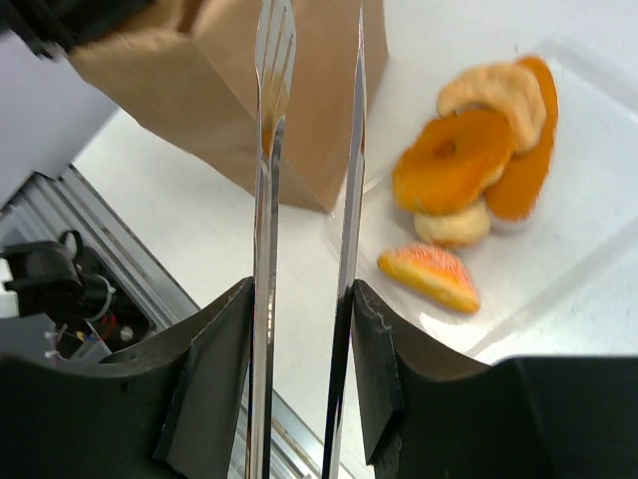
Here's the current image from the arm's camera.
Reading the picture as a north-up map, is the orange doughnut further south than the pink-orange wedge? Answer in JSON.
=> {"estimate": "no"}
Suppose a grasp at the current spot misses the orange doughnut. Seen from the camera, which side of the orange doughnut did the empty grasp land on, left or right? Answer in JSON.
=> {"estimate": "left"}
Sweeping a ruler's edge top-to-bottom across the picture, which object does it meet first, the orange doughnut or the pink-orange wedge? Answer in JSON.
=> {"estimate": "the orange doughnut"}
